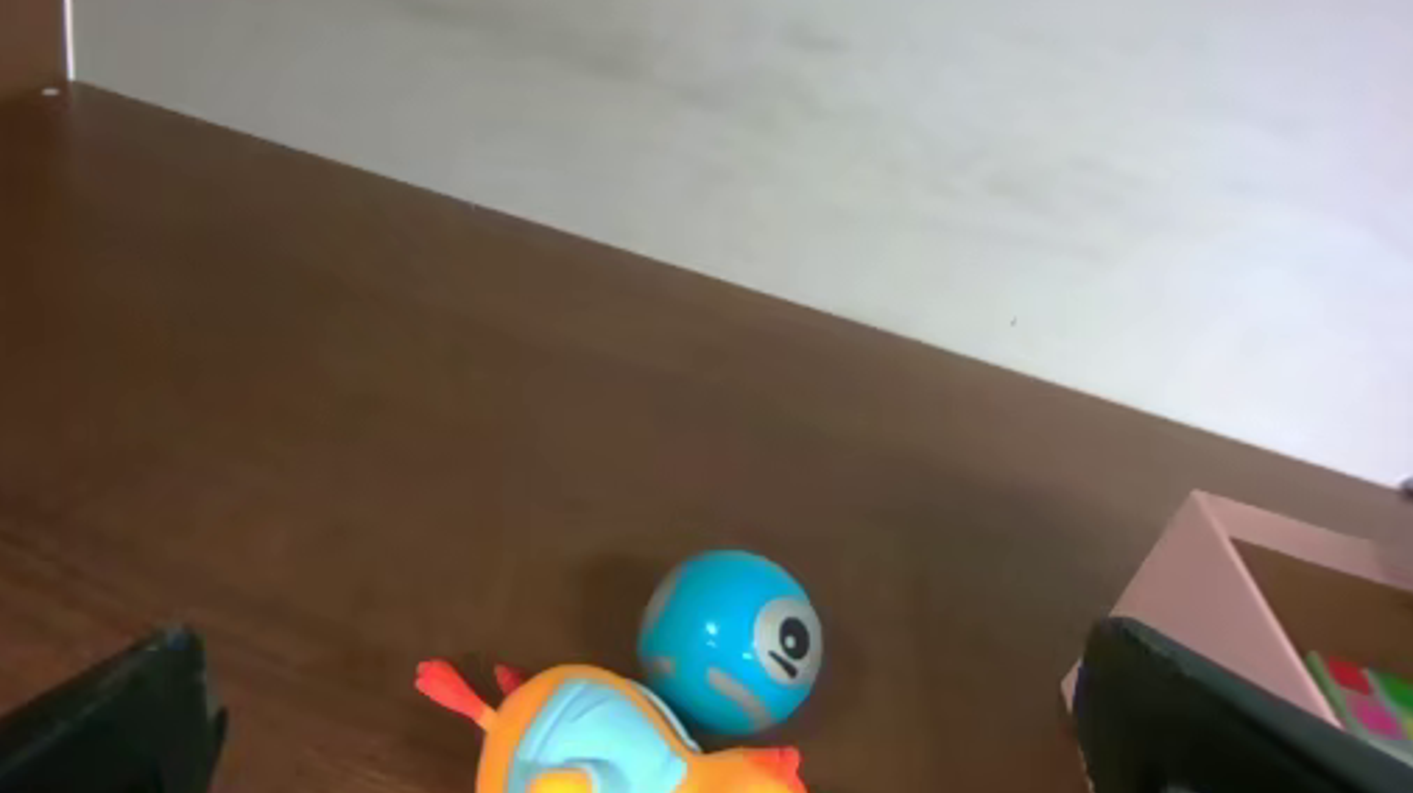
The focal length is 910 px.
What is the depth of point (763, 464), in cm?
44.6
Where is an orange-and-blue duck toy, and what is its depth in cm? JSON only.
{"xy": [601, 783], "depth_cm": 22.0}
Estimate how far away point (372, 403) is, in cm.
41.3
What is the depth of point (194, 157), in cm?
60.5
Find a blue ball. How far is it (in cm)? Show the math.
Position in the image: (730, 626)
Endpoints: (664, 580), (798, 702)
Apparent size = √((798 − 664)² + (702 − 580)²) = 181 px
Physical size ≈ 5.4 cm
Depth = focal length × physical size ÷ apparent size = 910 × 5.4 ÷ 181 = 27.1 cm
